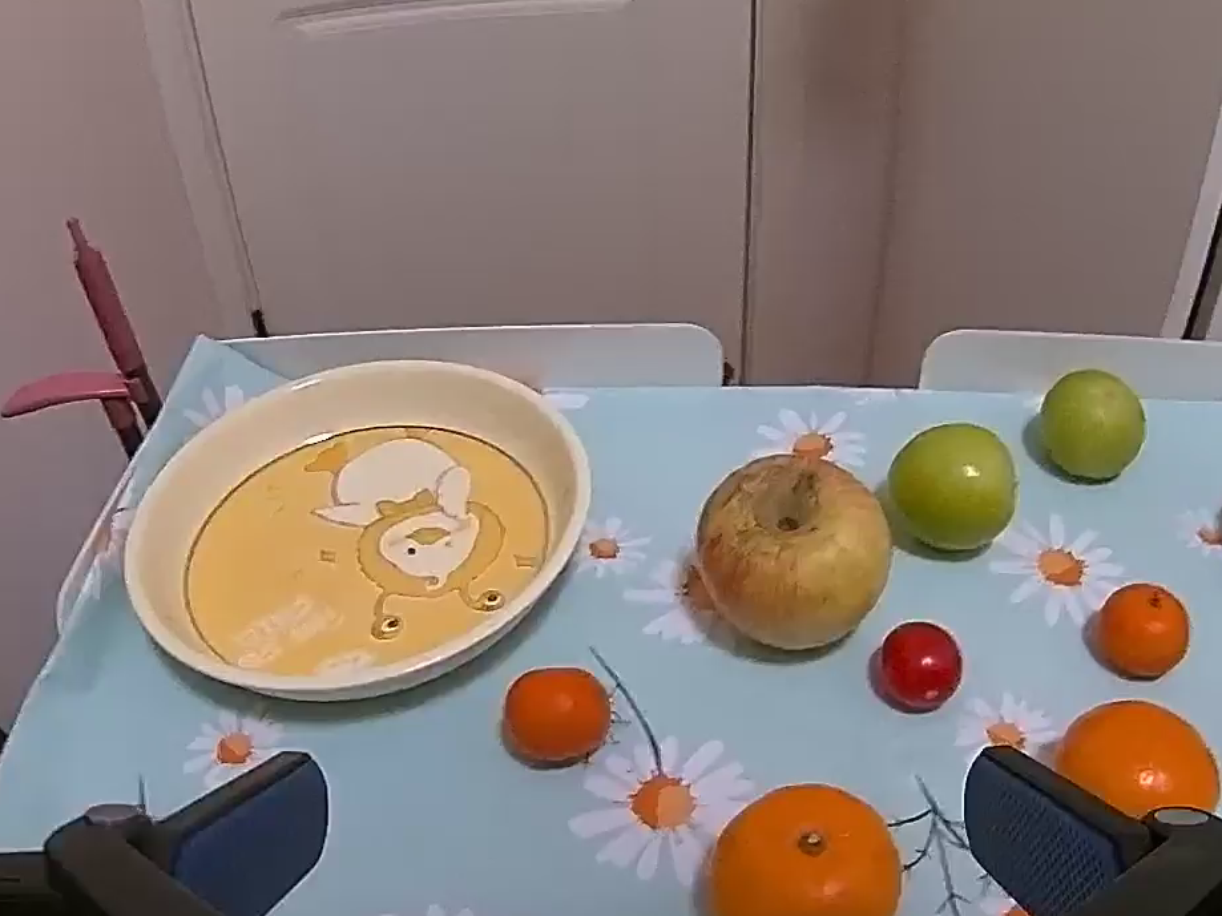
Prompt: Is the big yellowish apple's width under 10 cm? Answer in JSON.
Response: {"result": true}

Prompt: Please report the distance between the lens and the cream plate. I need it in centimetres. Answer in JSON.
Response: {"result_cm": 43.5}

